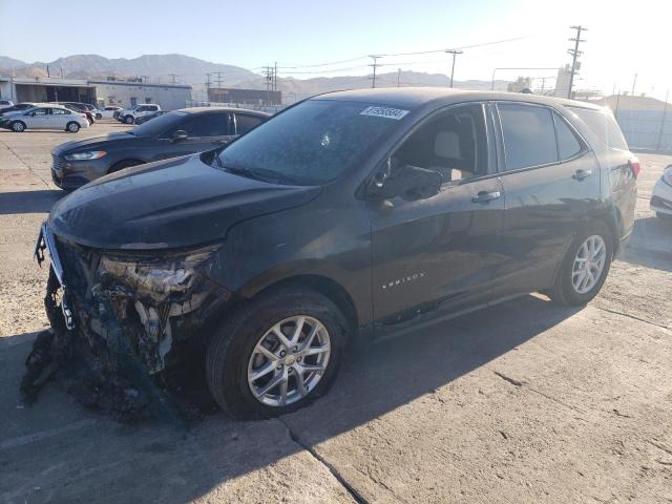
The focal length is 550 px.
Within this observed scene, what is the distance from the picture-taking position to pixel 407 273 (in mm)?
3484

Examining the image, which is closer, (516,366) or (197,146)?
(516,366)

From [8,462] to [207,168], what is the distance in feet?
6.98

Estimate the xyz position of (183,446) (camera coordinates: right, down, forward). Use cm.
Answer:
(-81, 104, 291)

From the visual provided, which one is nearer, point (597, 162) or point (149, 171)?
point (149, 171)

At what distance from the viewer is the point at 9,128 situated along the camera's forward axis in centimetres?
2928

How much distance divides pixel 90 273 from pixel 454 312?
2.43 metres

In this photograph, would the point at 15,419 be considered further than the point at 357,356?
No

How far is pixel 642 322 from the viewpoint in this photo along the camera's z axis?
189 inches

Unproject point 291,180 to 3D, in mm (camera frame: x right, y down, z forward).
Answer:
(-284, -457, 3465)

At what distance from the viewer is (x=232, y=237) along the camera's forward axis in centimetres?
284

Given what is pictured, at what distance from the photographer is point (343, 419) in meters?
3.21

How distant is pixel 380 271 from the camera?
3.33 metres

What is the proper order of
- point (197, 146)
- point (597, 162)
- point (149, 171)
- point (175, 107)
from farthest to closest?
point (175, 107), point (197, 146), point (597, 162), point (149, 171)

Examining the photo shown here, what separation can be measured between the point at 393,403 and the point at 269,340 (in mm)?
921

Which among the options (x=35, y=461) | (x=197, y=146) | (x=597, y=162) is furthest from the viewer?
(x=197, y=146)

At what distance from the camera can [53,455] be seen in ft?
9.21

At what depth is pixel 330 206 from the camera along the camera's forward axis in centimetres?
315

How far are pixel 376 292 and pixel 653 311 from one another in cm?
323

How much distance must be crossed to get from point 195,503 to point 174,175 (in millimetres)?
2061

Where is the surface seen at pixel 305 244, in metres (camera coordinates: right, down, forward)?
(-0.17, -0.04, 2.99)

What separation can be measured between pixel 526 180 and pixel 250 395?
262cm

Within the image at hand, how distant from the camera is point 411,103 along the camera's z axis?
3773 mm
